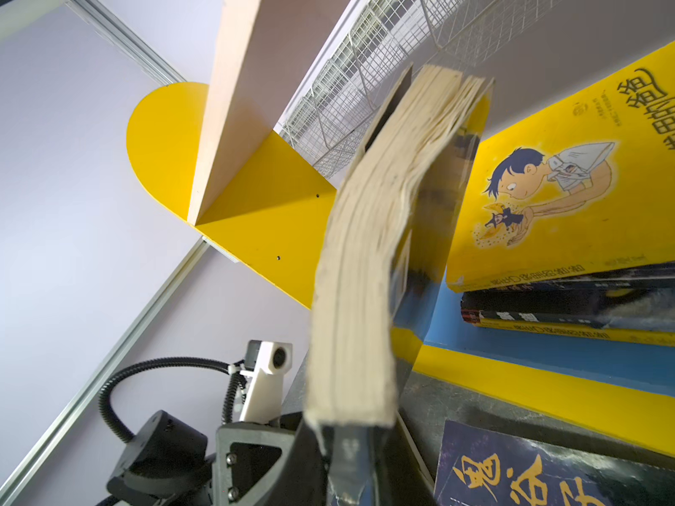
How far does the camera sit from point (373, 21)?
=> Approximately 413 mm.
Tell me how far it is between point (373, 21) and point (600, 395).
=> Approximately 514 mm.
please estimate depth for point (152, 88)
=> Approximately 744 mm.
